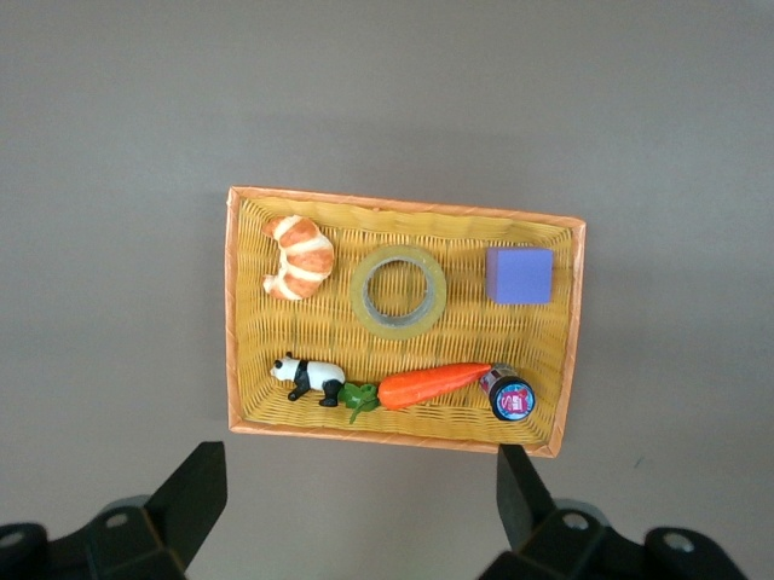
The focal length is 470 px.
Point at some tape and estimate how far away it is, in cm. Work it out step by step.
Location: (404, 326)
Edges: (350, 293), (446, 293)
Apparent size = 446 - 350 = 96 px
Actual size ≈ 11.2 cm
Depth = focal length × actual size / apparent size = 470 × 11.2 / 96 = 54.8 cm
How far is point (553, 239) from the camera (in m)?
0.545
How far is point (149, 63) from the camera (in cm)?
54.9
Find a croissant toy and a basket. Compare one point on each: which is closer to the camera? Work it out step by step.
Croissant toy: pixel (305, 248), depth ≈ 53.1 cm
Basket: pixel (533, 338), depth ≈ 58.5 cm
Depths: 53.1 < 58.5
Closer: croissant toy
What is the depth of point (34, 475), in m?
0.626
